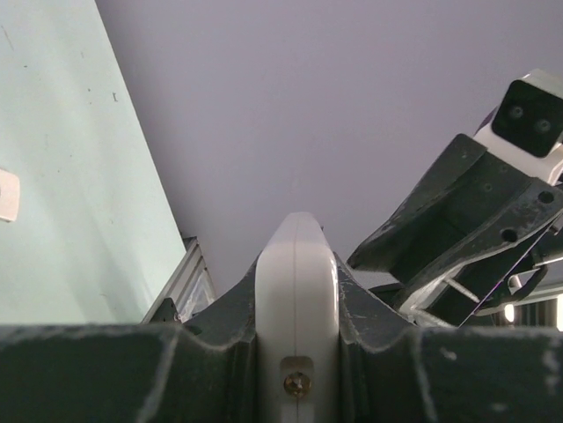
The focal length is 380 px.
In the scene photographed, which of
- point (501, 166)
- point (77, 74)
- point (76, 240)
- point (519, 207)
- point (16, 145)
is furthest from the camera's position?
point (77, 74)

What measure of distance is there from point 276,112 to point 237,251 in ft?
1.02

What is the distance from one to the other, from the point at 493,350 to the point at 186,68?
30.02 inches

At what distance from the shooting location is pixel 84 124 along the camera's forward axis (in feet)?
1.75

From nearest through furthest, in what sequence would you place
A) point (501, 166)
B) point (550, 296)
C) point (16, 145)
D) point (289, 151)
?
point (501, 166), point (16, 145), point (289, 151), point (550, 296)

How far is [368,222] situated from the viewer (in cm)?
79.3

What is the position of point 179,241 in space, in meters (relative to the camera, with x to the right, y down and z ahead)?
(-0.201, 0.060, 0.769)

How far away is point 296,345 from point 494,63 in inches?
31.00

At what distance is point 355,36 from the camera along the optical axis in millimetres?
682

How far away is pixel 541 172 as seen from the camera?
0.23 metres

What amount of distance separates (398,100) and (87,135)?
20.99 inches

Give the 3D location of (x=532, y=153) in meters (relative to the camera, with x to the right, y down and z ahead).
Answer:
(0.161, -0.037, 0.231)

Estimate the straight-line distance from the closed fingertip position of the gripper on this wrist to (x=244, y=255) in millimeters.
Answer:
699

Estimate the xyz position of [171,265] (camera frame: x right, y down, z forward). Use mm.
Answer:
(-200, 100, 711)

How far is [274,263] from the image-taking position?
0.247ft

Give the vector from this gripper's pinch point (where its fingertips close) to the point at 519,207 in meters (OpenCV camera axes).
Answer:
(0.126, -0.021, 0.055)

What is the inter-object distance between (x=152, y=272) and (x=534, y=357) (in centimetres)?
64.9

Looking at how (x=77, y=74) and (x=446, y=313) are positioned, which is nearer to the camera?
(x=446, y=313)

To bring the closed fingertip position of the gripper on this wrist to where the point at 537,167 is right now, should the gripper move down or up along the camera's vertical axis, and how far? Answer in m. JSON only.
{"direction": "up", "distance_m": 0.047}

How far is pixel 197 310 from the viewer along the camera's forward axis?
88mm

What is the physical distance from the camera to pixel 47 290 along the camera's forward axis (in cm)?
40.8

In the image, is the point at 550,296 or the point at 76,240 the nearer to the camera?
the point at 76,240

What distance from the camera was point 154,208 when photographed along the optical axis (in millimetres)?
691

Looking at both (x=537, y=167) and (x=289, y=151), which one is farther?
(x=289, y=151)

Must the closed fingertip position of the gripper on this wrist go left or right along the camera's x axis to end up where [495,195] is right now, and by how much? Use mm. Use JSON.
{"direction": "right", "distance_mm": 123}

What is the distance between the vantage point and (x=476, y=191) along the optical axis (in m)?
0.23

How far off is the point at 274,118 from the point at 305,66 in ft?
0.37
